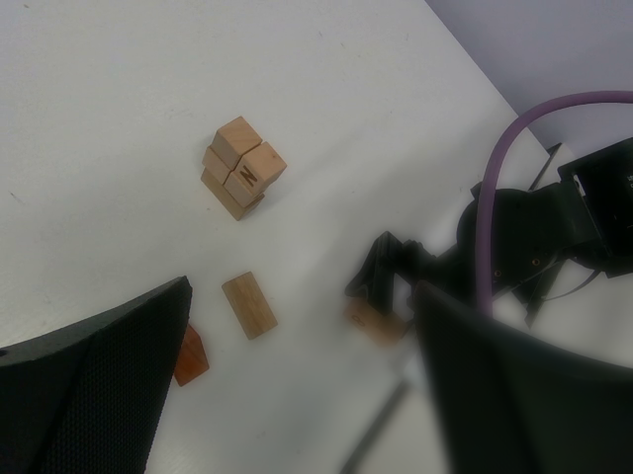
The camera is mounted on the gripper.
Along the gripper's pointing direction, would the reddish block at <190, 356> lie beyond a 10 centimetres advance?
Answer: nope
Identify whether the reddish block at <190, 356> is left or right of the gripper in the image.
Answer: left
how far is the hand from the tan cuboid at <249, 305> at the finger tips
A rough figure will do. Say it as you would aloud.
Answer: twenty-three centimetres
